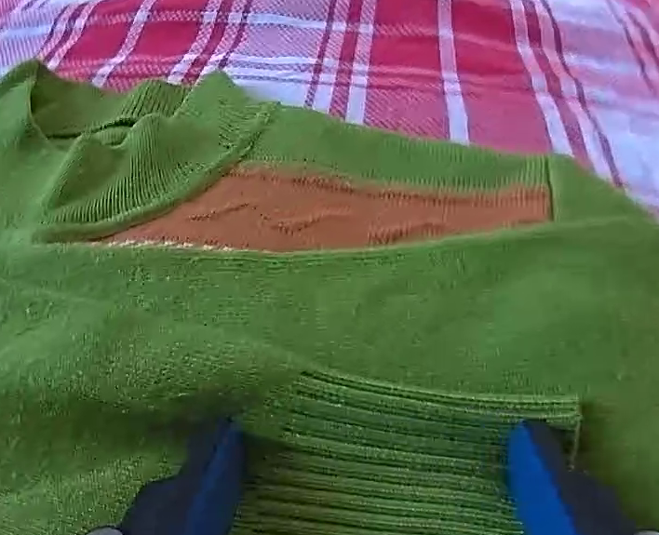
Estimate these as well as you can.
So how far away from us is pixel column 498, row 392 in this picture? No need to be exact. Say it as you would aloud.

twelve centimetres

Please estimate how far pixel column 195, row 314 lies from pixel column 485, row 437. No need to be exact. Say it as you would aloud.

seven centimetres

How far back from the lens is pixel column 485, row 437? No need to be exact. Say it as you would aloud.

eleven centimetres

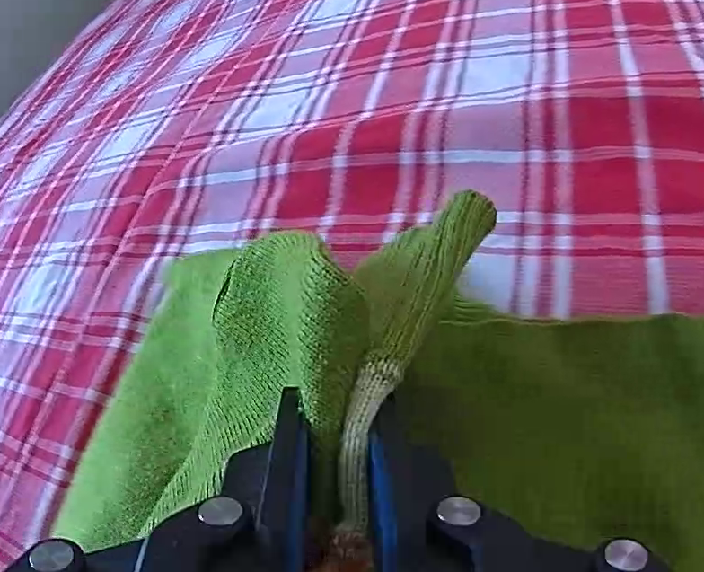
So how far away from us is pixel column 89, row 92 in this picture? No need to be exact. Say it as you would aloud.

sixty-five centimetres

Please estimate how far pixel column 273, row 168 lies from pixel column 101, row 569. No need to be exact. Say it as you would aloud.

thirty centimetres

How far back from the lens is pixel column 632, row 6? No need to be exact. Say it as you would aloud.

thirty-one centimetres

